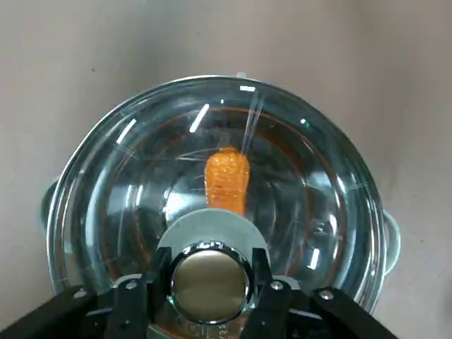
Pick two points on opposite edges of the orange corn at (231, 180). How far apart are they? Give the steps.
Physical size ~ 3.7 cm
Edge pixels: (205, 177), (247, 182)
Size in pixels = sqrt((247 - 205)**2 + (182 - 177)**2) = 42 px
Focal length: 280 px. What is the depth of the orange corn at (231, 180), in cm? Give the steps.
Depth = focal length * physical size / size in pixels = 280 * 3.7 / 42 = 24.7 cm
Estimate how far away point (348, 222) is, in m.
0.196
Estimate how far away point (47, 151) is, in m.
0.340
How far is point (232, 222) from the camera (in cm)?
14.7
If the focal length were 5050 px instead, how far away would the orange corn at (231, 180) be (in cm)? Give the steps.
Depth = focal length * physical size / size in pixels = 5050 * 3.7 / 42 = 444.9 cm
